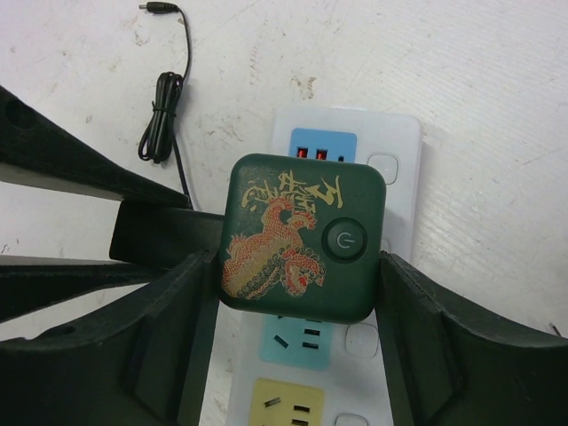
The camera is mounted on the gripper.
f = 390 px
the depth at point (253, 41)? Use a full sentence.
Looking through the camera, point (253, 41) is about 27.5 cm away.
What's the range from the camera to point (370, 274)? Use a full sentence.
Point (370, 274) sits 12.8 cm from the camera.
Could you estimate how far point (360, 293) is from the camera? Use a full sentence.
The distance between the lens and point (360, 293) is 12.7 cm.
